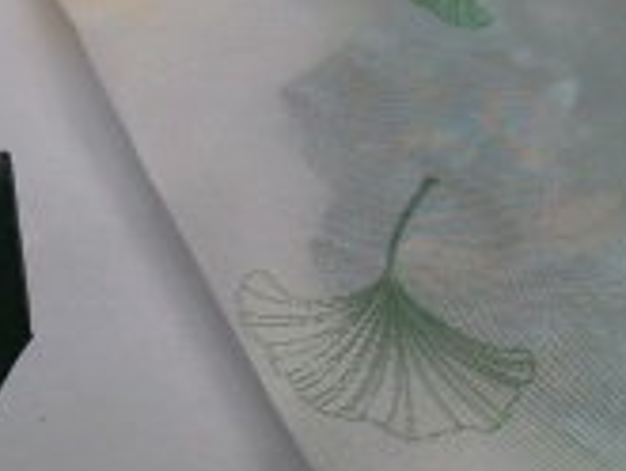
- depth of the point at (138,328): 16.5 centimeters
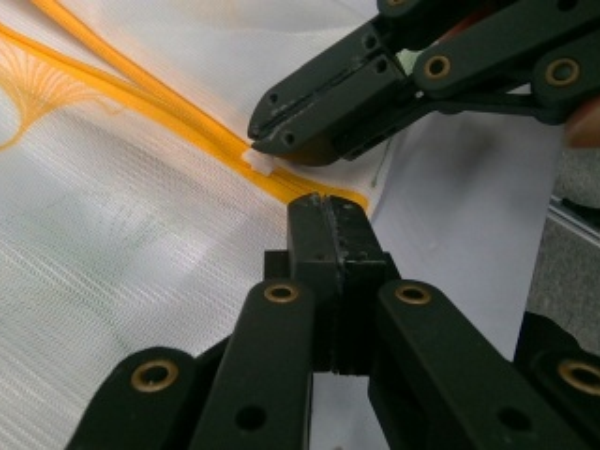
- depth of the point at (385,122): 9.8 centimeters
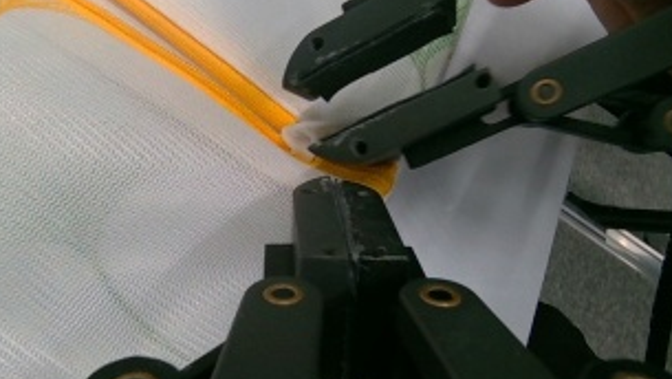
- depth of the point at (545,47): 19.0 centimeters
